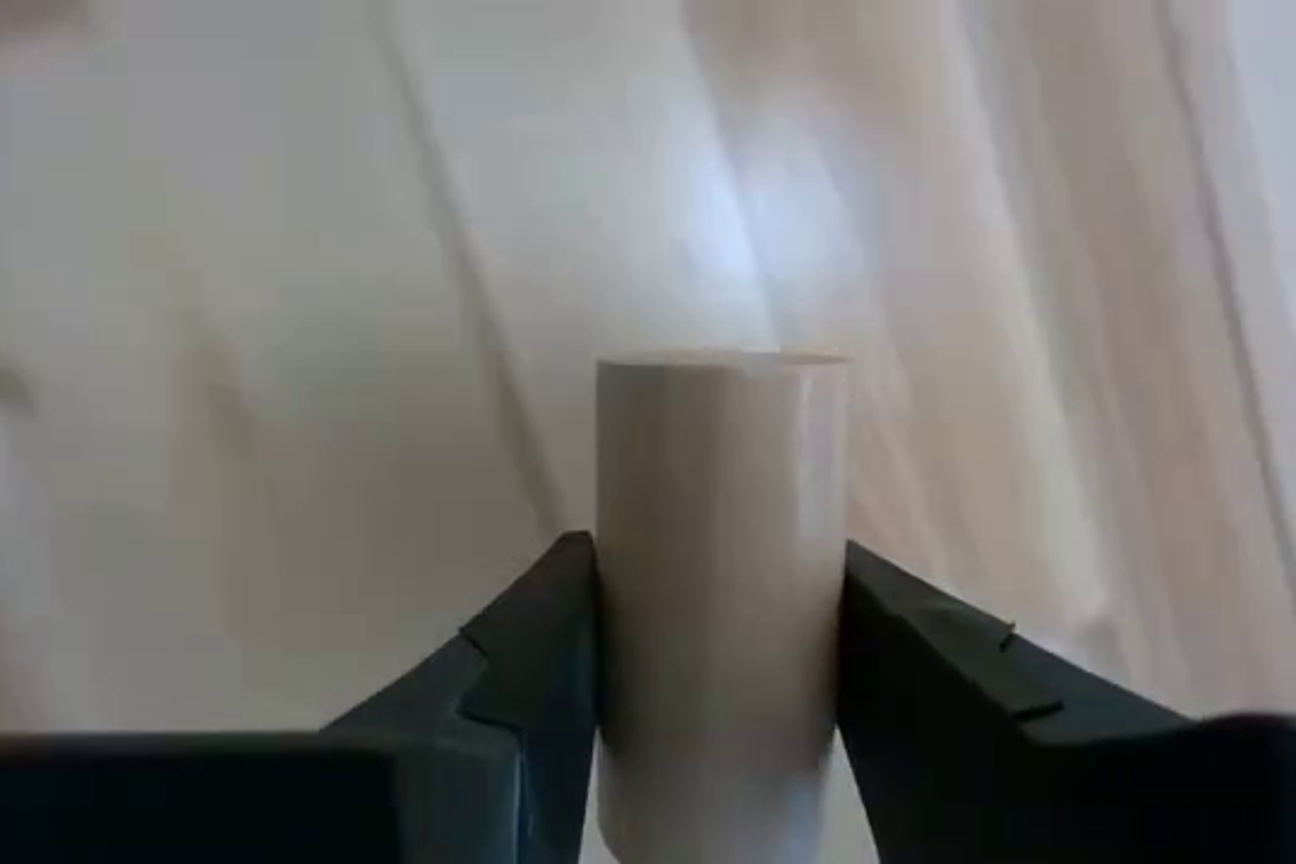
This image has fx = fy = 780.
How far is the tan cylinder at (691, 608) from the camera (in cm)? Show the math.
Physical size ~ 2.5 cm
Endpoints: (606, 608), (836, 608)
Size in pixels = 836 - 606 = 230 px
Depth = focal length * physical size / size in pixels = 780 * 2.5 / 230 = 8.5 cm
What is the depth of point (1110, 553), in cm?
13.7
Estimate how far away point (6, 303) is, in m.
0.124
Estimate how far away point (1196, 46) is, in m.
0.129
